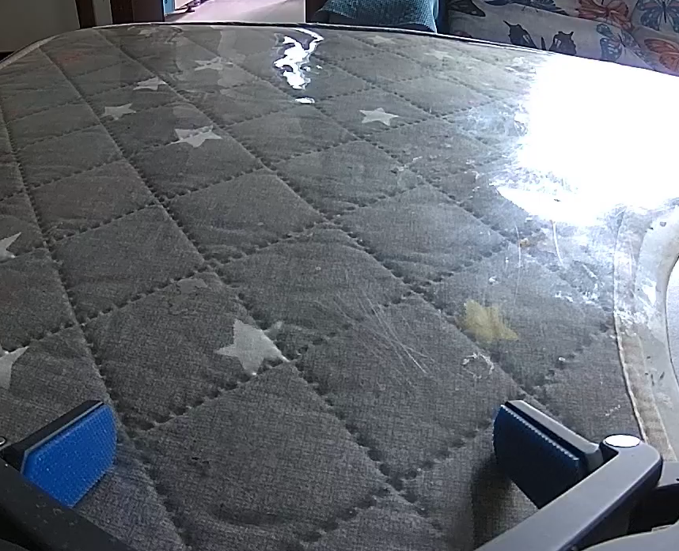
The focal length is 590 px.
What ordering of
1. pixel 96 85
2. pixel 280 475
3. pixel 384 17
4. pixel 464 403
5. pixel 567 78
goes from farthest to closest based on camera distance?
1. pixel 384 17
2. pixel 567 78
3. pixel 96 85
4. pixel 464 403
5. pixel 280 475

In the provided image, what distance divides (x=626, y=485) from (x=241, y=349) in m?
0.120

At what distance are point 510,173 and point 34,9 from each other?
2327 mm

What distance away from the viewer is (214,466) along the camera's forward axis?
5.55 inches

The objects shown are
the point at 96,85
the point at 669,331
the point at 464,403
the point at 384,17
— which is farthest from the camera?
the point at 384,17

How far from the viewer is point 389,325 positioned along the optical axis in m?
0.184

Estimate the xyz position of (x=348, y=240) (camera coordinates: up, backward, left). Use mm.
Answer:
(13, -218, -3)

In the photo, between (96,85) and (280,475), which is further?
(96,85)

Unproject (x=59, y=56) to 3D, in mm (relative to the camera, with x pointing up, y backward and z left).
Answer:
(172, -401, 218)

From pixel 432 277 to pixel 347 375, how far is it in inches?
2.15

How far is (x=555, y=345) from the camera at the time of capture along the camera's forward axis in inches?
7.02

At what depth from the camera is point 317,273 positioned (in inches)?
7.99

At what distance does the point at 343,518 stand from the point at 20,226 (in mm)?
179

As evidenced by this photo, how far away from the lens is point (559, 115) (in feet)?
1.069

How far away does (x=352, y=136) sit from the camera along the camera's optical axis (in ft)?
0.940

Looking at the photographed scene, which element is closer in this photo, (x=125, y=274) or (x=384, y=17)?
(x=125, y=274)

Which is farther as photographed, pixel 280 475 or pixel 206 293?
pixel 206 293

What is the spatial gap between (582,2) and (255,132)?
1484 mm

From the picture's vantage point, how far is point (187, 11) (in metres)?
3.013

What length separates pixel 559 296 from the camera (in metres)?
0.198

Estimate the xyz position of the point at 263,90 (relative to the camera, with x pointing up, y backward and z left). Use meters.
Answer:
(0.109, -0.334, 0.044)

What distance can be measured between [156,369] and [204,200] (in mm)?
93

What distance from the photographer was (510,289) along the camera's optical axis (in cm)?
20.0
